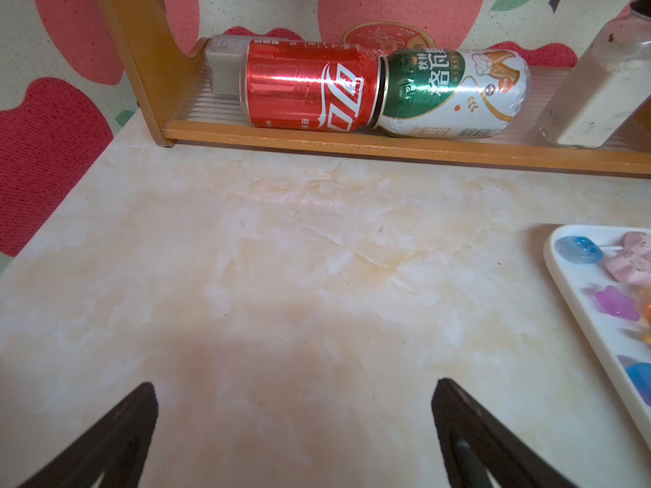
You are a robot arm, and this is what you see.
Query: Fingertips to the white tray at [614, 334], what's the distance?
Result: About 0.209 m from the white tray at [614, 334].
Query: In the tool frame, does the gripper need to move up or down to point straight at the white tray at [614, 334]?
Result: Shift down.
